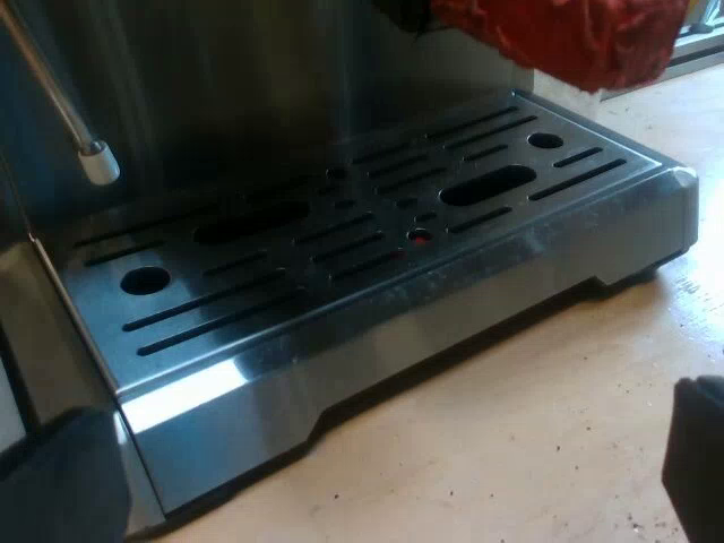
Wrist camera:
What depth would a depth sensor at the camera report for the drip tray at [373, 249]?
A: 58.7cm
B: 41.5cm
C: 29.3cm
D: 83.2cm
C
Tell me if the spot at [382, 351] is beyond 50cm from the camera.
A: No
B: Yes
A
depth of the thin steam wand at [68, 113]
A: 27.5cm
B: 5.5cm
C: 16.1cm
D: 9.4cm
A
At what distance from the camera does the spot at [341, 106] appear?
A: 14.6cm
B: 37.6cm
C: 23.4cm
B
